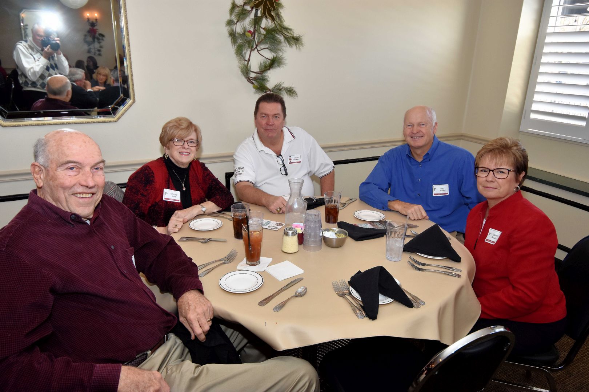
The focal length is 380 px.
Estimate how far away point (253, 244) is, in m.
1.631
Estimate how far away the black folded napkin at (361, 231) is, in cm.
194.8
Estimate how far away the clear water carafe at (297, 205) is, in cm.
209.2
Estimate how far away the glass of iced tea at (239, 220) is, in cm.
189.8
